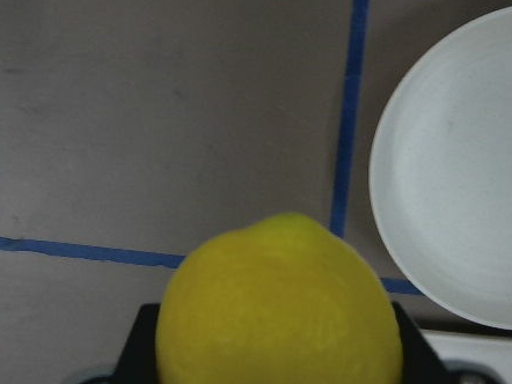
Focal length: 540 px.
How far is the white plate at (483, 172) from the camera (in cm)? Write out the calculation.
True span ≈ 18.8 cm
Opposite edges: (483, 16), (483, 323)
Span in the image = 323 - 16 = 307 px
Depth = focal length * true span / span in the image = 540 * 18.8 / 307 = 33.1 cm
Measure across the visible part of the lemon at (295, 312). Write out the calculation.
True span ≈ 5.9 cm
Opposite edges: (160, 312), (393, 312)
Span in the image = 393 - 160 = 233 px
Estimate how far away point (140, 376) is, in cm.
11.8
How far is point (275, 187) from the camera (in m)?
0.354
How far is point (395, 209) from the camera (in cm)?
33.6
